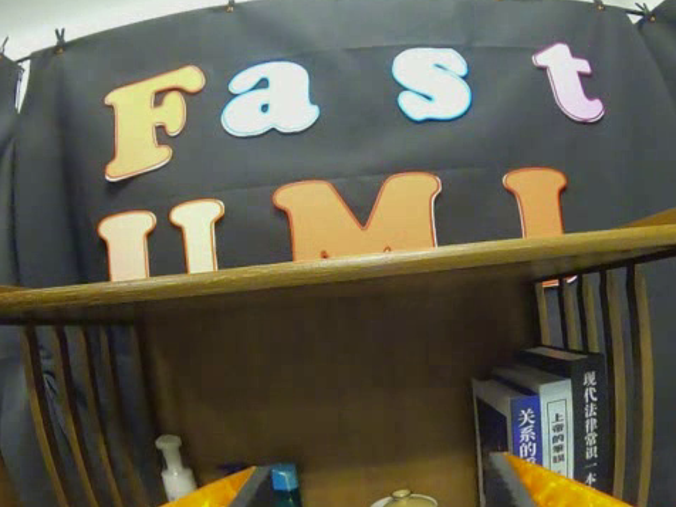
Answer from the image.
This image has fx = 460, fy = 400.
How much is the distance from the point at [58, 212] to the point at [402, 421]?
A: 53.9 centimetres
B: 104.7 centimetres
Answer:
B
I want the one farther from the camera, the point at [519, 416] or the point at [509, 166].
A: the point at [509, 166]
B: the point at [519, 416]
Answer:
A
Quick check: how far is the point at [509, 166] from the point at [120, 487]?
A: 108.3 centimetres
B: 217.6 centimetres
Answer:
A
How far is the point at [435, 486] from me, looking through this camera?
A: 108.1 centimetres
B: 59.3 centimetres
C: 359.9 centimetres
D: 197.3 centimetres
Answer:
B
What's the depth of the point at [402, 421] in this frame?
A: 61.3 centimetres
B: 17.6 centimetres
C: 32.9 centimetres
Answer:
A
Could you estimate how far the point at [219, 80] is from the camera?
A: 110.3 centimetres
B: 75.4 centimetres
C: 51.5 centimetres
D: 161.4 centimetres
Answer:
A
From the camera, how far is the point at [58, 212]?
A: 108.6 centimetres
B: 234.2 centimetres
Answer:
A
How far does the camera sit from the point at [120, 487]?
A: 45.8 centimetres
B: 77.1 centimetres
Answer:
A
